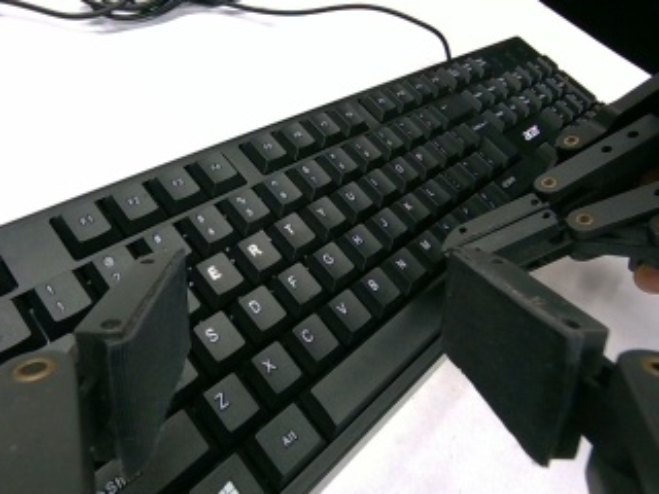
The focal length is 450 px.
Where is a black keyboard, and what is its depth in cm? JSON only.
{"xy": [311, 210], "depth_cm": 18.9}
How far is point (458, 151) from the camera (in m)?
0.245
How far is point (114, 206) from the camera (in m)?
0.164
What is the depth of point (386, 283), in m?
0.181
